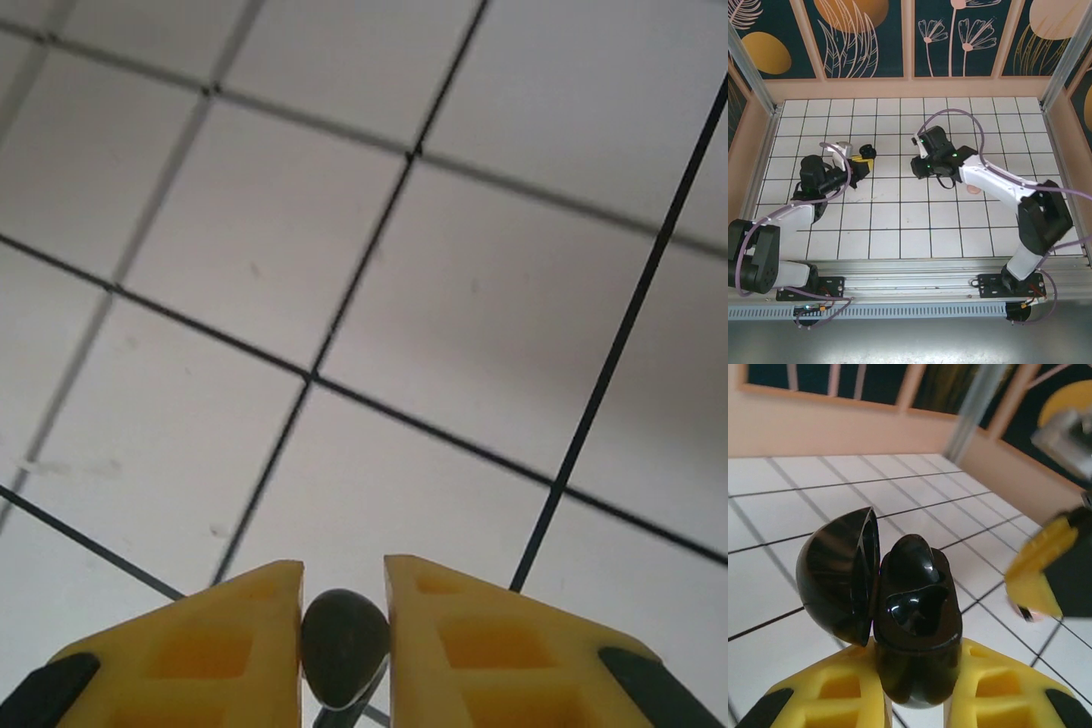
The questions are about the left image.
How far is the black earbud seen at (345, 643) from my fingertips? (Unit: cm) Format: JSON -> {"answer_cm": 0.8}
